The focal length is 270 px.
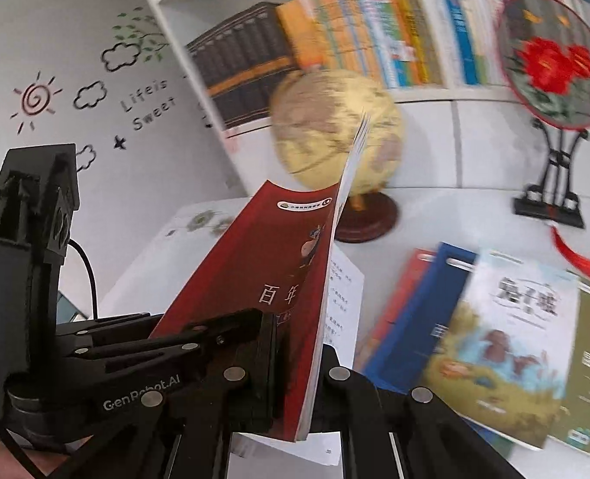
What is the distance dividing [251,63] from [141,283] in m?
0.55

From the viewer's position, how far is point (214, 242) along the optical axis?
578mm

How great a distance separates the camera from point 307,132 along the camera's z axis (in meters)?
0.31

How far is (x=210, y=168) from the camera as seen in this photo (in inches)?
76.80

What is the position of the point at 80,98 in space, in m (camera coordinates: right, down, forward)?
(-1.224, -0.852, 1.008)

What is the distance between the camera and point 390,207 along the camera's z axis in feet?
1.45

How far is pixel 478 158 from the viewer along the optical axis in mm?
395

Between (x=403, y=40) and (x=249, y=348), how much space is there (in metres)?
0.52

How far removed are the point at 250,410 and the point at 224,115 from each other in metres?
0.62

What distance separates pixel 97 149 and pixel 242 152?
1.20 metres

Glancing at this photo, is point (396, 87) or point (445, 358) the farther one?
point (396, 87)

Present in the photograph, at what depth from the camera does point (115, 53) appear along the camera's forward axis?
113.1cm

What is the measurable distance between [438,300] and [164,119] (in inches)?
75.29

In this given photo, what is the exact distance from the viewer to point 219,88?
20.12 inches

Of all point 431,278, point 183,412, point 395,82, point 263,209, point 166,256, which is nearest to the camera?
point 183,412

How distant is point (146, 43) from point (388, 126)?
2.01 m

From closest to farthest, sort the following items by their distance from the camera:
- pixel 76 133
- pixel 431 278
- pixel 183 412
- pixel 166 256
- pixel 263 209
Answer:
1. pixel 183 412
2. pixel 263 209
3. pixel 431 278
4. pixel 166 256
5. pixel 76 133

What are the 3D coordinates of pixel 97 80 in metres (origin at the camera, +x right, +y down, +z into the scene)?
(-1.181, -1.005, 1.074)

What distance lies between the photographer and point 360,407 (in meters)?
0.06

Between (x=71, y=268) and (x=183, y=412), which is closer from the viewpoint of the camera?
(x=183, y=412)

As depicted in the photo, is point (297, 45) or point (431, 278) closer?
point (431, 278)

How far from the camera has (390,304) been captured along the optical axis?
1.001 feet

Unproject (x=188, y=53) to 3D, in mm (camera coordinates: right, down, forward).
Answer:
(-230, -425, 457)
